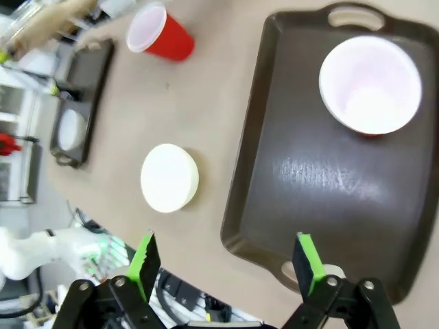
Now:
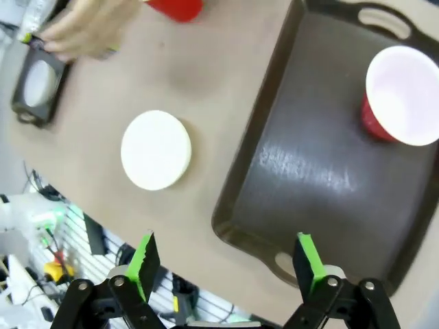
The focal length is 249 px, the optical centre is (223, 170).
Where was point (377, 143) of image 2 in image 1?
[368, 140]
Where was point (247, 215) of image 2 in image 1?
[253, 227]
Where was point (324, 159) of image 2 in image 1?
[317, 164]
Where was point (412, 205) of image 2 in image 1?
[417, 197]
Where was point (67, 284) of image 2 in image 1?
hidden
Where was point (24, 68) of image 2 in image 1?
[57, 118]
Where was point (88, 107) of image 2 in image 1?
[114, 146]
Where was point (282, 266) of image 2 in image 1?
[287, 275]
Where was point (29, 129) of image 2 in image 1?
[68, 171]
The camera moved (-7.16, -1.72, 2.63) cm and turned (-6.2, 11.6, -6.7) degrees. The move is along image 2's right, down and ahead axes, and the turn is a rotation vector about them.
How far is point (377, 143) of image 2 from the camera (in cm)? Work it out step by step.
Match in image 1: (368, 140)
Lens distortion: too large to triangulate
Depth by eye ≈ 28.6 cm
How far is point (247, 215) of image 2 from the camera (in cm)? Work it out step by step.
Match in image 1: (253, 227)
Lens distortion: small
Without the rotation = (253, 227) rotated by (6.2, -11.6, 6.7) degrees = (197, 199)
Parallax in x = 197 - 247 = -50 px
Pixels from centre = 197 - 223 = -26 px
Depth = (focal length × move right - pixels from centre × move ahead) / parallax = (249 × (-7.16) - (-26) × 2.63) / (-50) = (-1782.84 - (-68.38)) / (-50) = -1714.46 / (-50) = 34.3 cm
